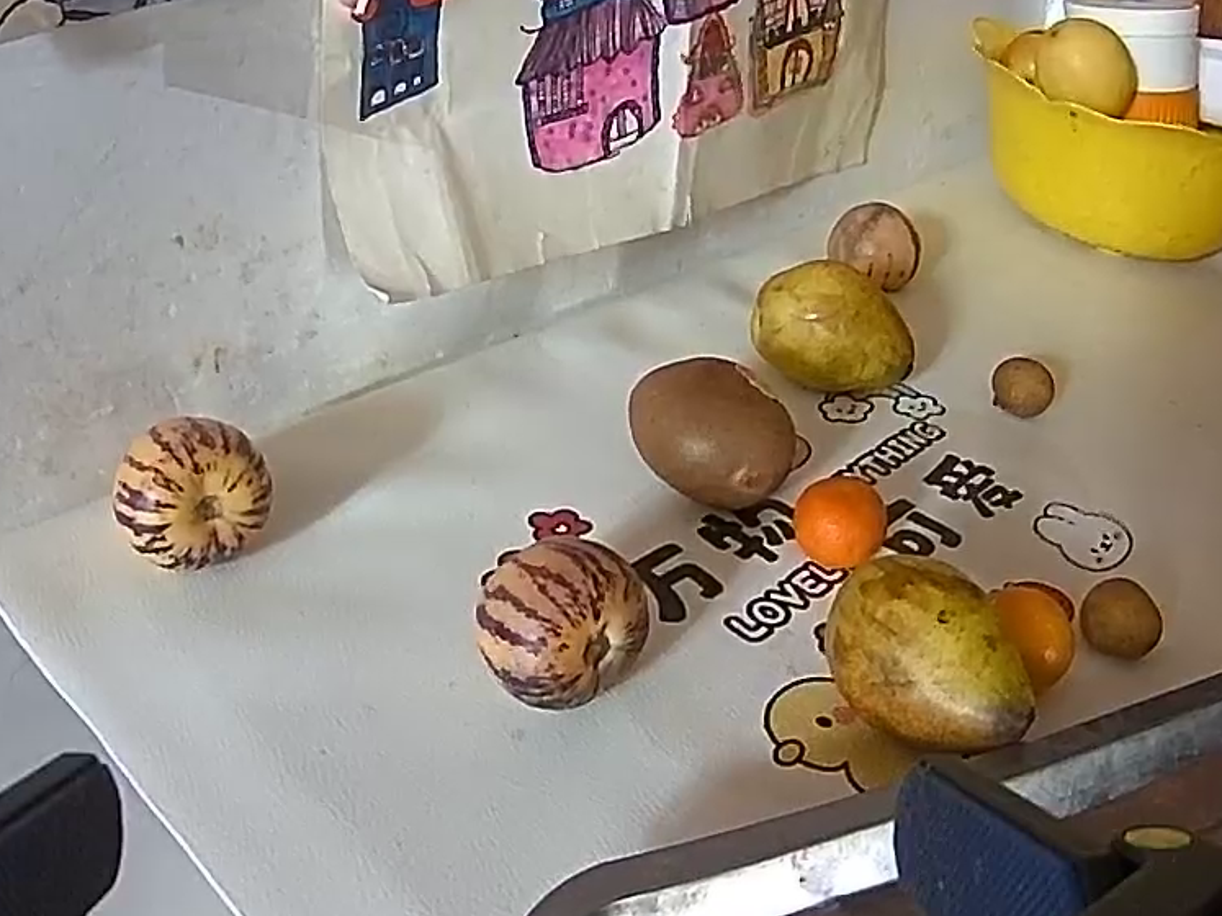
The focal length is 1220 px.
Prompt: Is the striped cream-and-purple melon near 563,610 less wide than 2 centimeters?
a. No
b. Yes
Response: a

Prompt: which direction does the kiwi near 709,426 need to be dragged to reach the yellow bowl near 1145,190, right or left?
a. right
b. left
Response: a

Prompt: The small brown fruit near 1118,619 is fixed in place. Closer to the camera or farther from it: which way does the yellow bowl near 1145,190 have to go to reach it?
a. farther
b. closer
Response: b

